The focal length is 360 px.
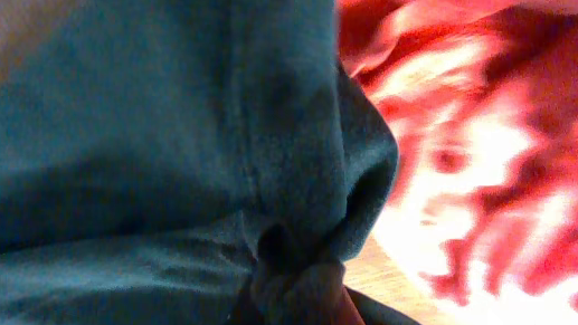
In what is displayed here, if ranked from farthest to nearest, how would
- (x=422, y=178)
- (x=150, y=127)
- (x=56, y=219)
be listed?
(x=56, y=219) > (x=150, y=127) > (x=422, y=178)

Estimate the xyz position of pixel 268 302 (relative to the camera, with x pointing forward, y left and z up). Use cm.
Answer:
(7.2, 0.4, -2.7)

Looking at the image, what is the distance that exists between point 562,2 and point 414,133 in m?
0.06

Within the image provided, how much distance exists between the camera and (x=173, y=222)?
16.8 cm

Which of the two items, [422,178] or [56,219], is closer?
[422,178]

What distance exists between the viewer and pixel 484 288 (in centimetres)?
15.5

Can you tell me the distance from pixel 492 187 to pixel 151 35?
146 millimetres

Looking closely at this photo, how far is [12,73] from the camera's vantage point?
17.1 centimetres

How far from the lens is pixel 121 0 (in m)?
0.14

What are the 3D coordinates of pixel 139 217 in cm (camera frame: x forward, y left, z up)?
(17.3, 7.1, -2.6)

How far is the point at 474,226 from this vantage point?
14.8cm

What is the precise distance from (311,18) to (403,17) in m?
0.03

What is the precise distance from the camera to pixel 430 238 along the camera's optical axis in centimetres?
15.7

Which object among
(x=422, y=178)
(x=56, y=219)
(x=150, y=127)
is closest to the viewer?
(x=422, y=178)

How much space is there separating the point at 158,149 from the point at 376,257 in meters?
0.12

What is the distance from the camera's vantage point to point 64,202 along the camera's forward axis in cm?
18.3

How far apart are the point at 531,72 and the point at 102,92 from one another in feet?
0.55

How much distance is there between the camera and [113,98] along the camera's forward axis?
0.523 ft

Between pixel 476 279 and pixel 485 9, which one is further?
pixel 476 279

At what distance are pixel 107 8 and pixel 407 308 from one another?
19.9 cm

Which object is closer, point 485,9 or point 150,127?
point 485,9

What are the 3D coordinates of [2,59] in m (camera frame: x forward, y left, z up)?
(0.171, 0.137, 0.049)

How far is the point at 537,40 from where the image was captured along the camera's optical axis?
0.361 feet
